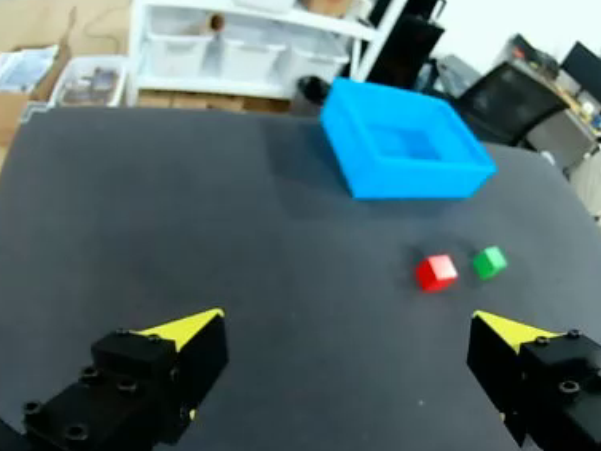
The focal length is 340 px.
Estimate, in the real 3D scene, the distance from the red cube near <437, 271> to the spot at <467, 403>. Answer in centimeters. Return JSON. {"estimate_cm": 14.9}
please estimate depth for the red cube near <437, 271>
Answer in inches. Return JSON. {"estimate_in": 13.2}
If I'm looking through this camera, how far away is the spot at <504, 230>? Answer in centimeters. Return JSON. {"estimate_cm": 47.3}
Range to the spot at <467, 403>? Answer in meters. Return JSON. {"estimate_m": 0.277}
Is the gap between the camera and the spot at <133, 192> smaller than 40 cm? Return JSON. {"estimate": true}
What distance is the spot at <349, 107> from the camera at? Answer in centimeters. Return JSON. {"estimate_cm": 39.8}
